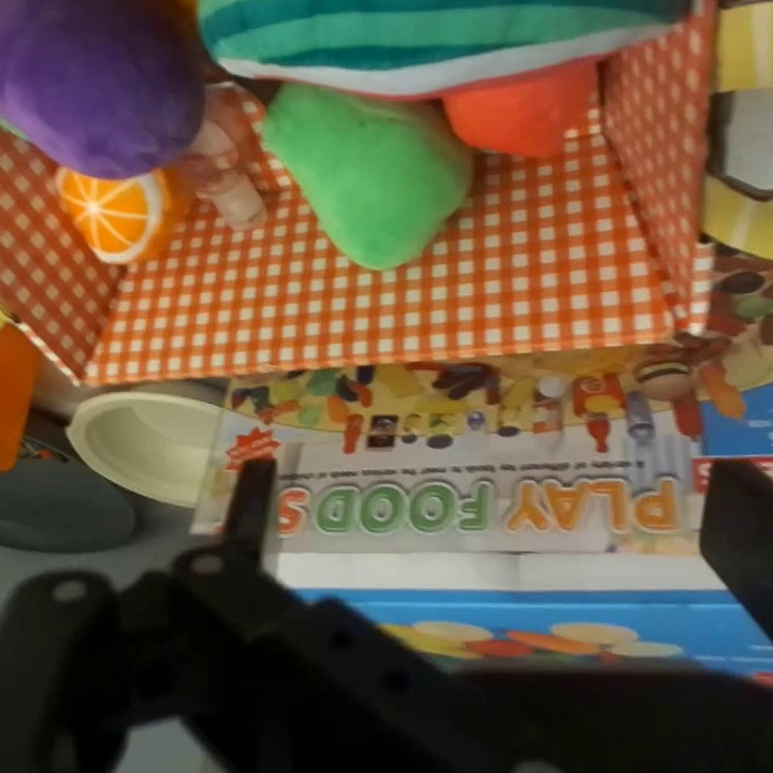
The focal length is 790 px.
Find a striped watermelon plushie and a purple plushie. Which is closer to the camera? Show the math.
Striped watermelon plushie: pixel (397, 49), depth ~ 18.7 cm
Purple plushie: pixel (87, 71), depth ~ 24.7 cm
Depths: 18.7 < 24.7
Closer to the camera: striped watermelon plushie
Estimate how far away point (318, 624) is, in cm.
9.4
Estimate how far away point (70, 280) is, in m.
0.34
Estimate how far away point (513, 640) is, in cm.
32.7
